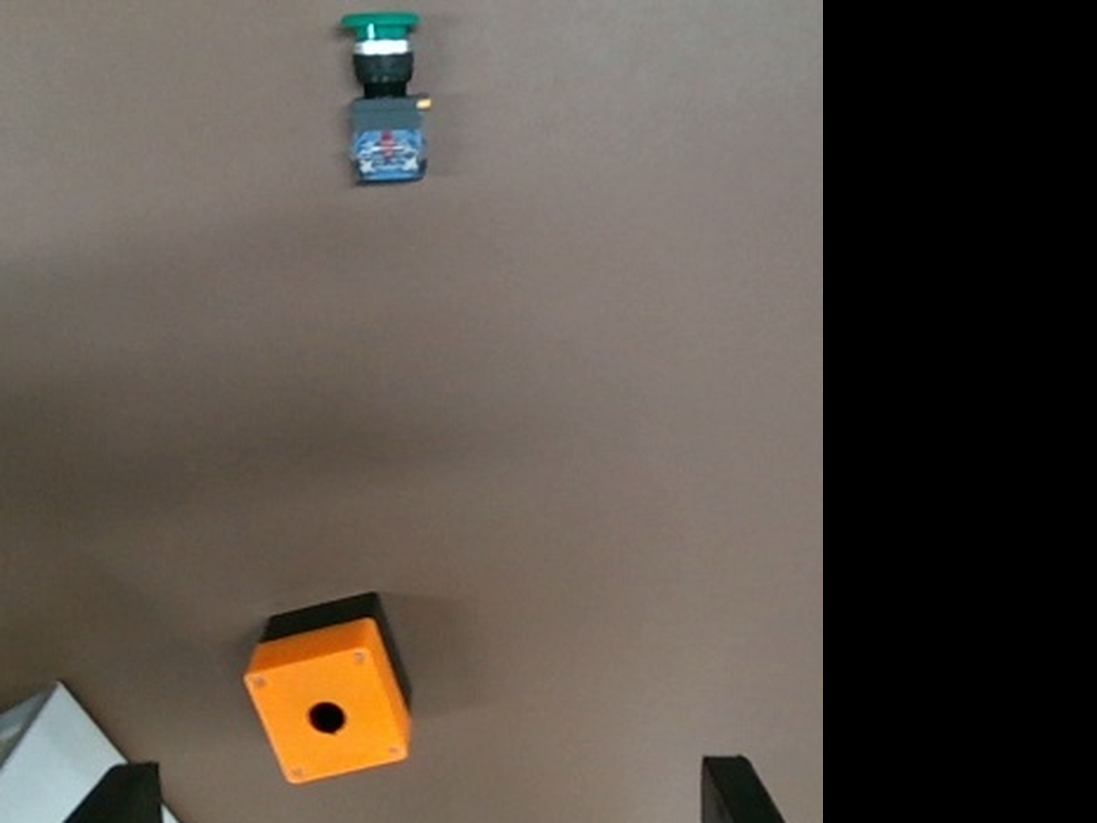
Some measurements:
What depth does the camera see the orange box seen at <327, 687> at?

around 50.8 centimeters

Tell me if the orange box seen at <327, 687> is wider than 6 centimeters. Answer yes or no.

yes

